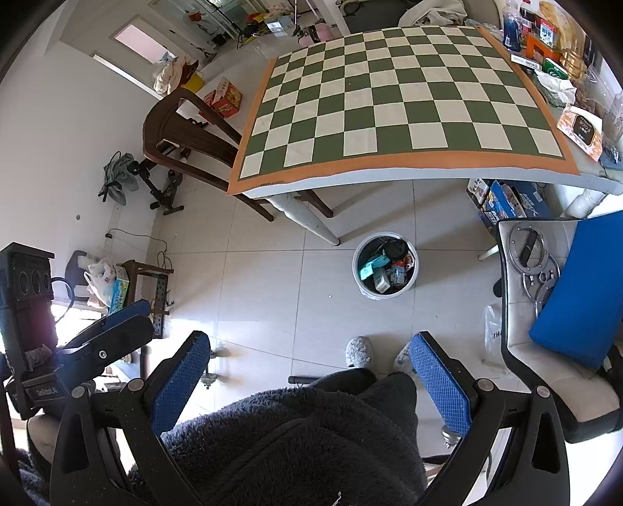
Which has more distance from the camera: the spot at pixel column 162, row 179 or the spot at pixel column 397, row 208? the spot at pixel column 162, row 179
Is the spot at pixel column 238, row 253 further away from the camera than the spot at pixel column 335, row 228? yes
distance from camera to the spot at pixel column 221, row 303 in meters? 1.57 metres
